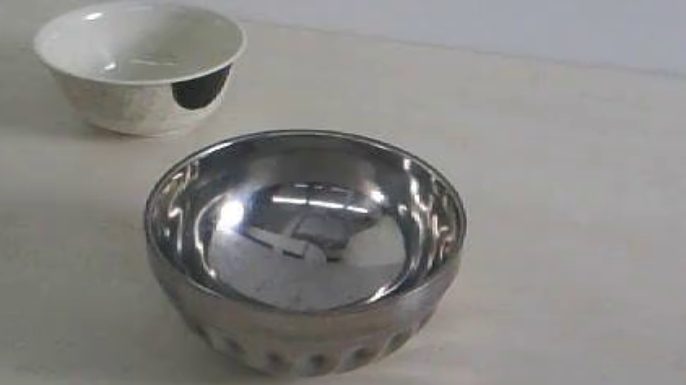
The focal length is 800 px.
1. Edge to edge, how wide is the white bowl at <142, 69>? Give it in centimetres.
10.0 centimetres, roughly.
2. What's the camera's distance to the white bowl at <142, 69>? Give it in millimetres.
The camera is 552 millimetres from the white bowl at <142, 69>.
